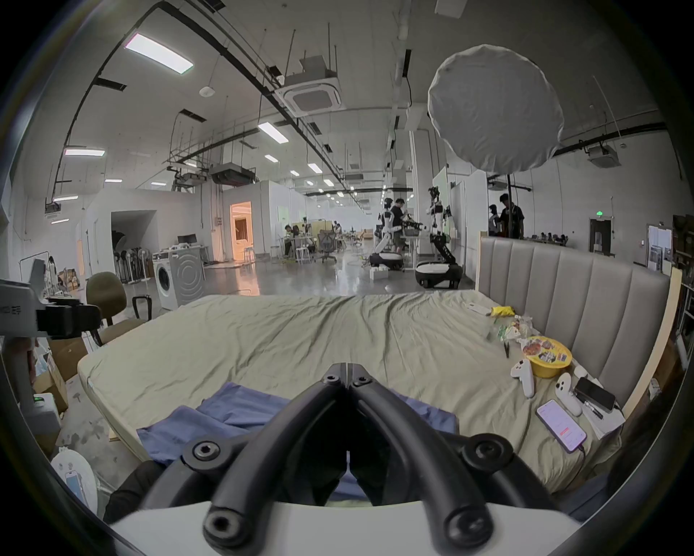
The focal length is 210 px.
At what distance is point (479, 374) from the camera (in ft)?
1.504

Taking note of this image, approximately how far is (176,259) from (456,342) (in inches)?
119.69

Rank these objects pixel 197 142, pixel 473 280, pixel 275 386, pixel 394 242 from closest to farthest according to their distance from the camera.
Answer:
pixel 275 386, pixel 473 280, pixel 394 242, pixel 197 142

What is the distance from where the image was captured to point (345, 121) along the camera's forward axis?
6067 mm

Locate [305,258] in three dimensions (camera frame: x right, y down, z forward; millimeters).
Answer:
(-1275, -614, 6221)

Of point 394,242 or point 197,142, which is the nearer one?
point 394,242

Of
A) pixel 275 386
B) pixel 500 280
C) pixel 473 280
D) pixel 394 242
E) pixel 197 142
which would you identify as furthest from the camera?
pixel 197 142

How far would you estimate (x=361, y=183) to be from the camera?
7.587 m

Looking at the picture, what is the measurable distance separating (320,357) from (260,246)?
750.0 centimetres

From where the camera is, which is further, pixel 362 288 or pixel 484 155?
pixel 362 288

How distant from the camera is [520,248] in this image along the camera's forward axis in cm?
70.3

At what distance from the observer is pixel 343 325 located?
84.0 centimetres

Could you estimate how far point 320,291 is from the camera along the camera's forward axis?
3.218 meters

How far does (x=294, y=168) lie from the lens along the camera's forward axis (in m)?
7.376

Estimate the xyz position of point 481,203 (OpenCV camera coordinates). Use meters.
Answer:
(1.896, -1.054, 2.381)

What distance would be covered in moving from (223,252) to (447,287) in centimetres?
788.5

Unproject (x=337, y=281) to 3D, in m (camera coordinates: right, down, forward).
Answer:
(-0.176, 0.060, 3.773)

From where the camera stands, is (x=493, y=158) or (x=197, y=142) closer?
(x=493, y=158)

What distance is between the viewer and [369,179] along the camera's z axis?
7.563m

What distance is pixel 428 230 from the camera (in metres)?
2.801

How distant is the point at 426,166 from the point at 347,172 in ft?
11.352

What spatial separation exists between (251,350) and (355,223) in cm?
718.9

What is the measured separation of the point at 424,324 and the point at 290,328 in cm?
56.2
